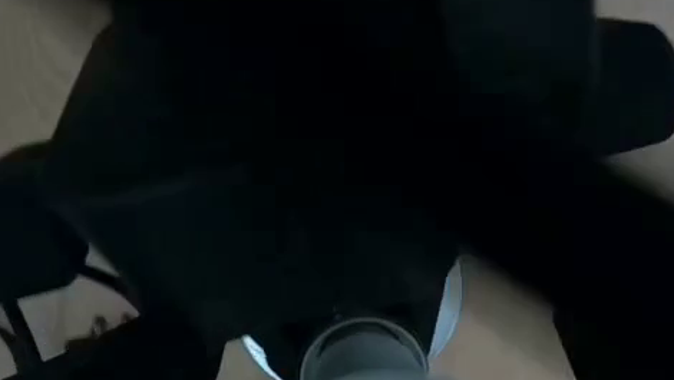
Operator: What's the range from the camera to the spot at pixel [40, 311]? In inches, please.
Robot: 8.3 inches
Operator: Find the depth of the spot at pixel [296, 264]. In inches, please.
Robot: 2.5 inches
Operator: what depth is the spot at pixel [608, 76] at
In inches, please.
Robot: 4.0 inches
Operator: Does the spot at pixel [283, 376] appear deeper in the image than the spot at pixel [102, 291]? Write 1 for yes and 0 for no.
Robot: 0
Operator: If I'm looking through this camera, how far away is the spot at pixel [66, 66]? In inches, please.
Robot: 8.3 inches
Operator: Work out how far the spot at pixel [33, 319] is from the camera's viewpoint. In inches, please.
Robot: 8.3 inches
